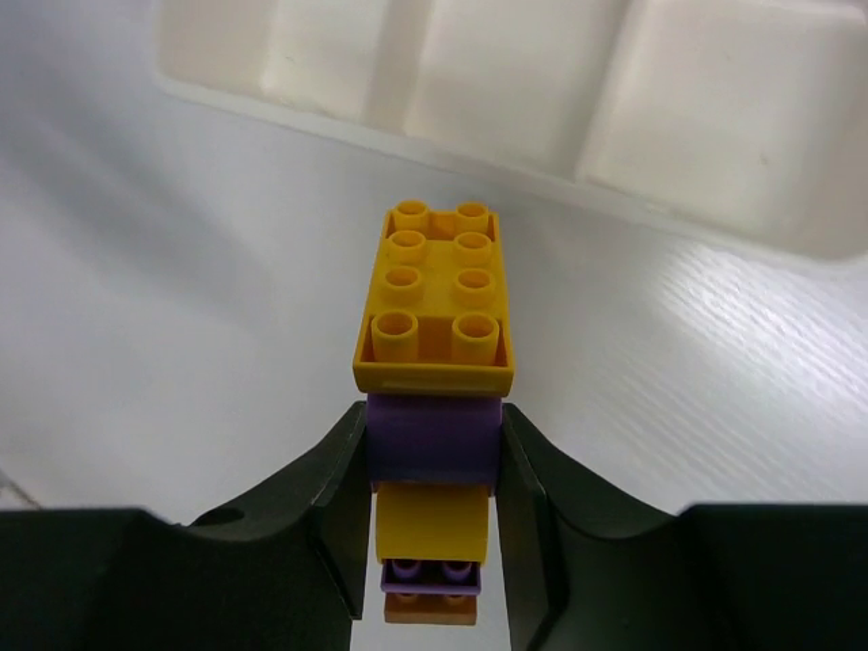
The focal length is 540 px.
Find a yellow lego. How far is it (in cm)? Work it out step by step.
Pixel: (436, 324)
Opposite edges: (368, 295), (507, 301)
Apparent size = √((507 − 368)² + (301 − 295)²) = 139 px
Physical size ≈ 3.2 cm
Distance = focal length × physical size ÷ apparent size = 540 × 3.2 ÷ 139 = 12.4 cm
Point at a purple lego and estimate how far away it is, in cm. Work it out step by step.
Pixel: (438, 577)
Opposite edges: (381, 576), (479, 579)
Apparent size = √((479 − 381)² + (579 − 576)²) = 98 px
Physical size ≈ 3.0 cm
Distance = focal length × physical size ÷ apparent size = 540 × 3.0 ÷ 98 = 16.5 cm
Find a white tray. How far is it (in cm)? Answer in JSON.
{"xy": [707, 121], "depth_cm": 20.3}
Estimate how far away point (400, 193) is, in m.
0.25
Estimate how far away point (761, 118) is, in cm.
19.7
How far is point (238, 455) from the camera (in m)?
0.31
